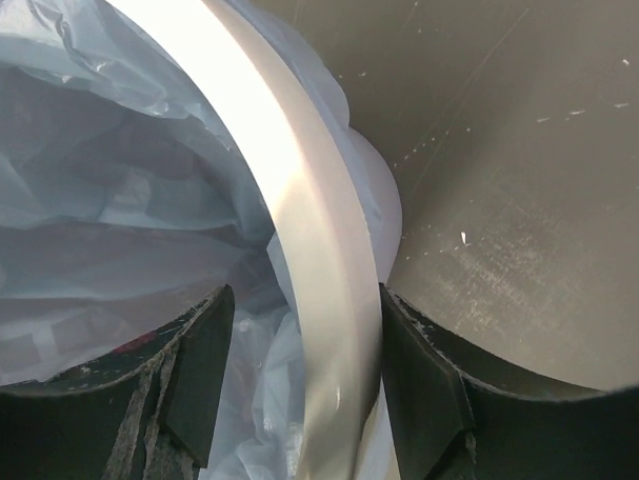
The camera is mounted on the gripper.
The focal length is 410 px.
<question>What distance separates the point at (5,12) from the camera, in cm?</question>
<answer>15.2</answer>
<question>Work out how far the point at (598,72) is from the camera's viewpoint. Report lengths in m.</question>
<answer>0.294</answer>
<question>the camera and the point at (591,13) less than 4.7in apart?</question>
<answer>No.</answer>
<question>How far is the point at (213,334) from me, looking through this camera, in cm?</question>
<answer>11.5</answer>
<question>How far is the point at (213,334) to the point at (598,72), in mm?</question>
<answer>326</answer>
